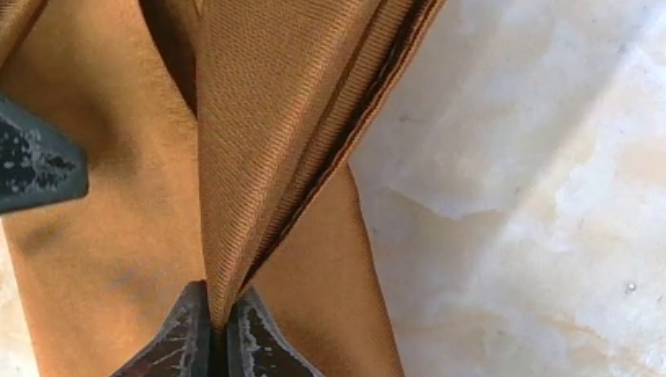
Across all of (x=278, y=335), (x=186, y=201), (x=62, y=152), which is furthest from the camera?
(x=186, y=201)

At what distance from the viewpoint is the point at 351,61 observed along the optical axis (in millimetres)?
116

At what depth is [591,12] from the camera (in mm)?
163

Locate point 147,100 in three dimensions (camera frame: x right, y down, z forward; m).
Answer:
(-0.047, -0.022, 0.176)

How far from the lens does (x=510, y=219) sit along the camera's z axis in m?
0.169

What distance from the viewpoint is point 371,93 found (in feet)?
0.408

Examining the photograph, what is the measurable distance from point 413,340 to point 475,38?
73mm

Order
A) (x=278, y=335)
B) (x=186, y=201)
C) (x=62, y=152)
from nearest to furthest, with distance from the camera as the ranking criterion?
(x=278, y=335) < (x=62, y=152) < (x=186, y=201)

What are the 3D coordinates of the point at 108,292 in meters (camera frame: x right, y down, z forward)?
(-0.061, 0.028, 0.186)

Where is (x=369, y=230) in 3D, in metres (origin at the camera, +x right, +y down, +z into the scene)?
(0.008, 0.010, 0.177)

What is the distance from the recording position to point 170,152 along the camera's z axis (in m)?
0.177

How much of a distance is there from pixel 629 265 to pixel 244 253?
0.294 ft

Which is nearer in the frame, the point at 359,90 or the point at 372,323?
the point at 359,90

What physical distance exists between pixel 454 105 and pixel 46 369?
134 mm

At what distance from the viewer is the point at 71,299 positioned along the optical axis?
7.42 inches

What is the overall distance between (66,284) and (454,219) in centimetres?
10.5

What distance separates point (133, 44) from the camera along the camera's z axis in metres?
0.174

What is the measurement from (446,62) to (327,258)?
0.176 feet

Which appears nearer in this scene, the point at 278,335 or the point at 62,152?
the point at 278,335

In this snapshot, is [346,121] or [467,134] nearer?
[346,121]

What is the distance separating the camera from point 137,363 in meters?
0.096

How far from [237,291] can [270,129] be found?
0.030 m

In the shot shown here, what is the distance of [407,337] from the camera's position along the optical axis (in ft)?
0.579
